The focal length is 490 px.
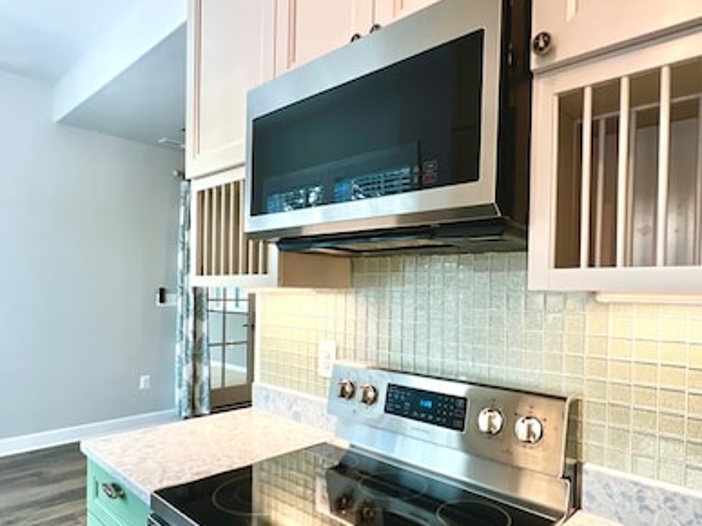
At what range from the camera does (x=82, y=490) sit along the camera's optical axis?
3.10 meters

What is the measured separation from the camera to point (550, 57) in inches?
31.0

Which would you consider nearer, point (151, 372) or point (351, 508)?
point (351, 508)

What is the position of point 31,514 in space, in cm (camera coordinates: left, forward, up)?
(178, 283, -142)

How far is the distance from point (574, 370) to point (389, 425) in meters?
0.50

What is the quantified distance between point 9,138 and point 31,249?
803mm

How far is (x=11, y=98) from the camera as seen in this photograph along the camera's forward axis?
3.88 metres

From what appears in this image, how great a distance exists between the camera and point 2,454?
147 inches

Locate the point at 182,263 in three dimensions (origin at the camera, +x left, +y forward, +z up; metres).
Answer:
(1.42, 4.36, -0.03)

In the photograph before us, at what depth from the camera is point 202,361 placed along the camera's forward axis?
13.7ft

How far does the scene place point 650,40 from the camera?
70 cm

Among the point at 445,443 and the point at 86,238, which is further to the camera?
the point at 86,238

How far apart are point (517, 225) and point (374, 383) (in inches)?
26.3

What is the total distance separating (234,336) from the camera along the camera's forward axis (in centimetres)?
459

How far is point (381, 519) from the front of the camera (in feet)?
3.12

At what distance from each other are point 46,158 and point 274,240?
3.55 meters

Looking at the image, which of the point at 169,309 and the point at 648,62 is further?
the point at 169,309

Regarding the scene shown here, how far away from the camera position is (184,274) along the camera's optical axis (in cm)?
439

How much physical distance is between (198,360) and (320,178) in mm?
3477

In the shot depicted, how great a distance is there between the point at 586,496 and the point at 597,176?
0.64 metres

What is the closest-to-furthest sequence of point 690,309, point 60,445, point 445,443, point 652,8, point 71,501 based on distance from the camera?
point 652,8
point 690,309
point 445,443
point 71,501
point 60,445

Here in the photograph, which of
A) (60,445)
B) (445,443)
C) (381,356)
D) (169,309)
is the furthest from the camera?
(169,309)

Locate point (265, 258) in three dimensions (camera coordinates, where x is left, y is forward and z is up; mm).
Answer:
(232, 1417, 7)
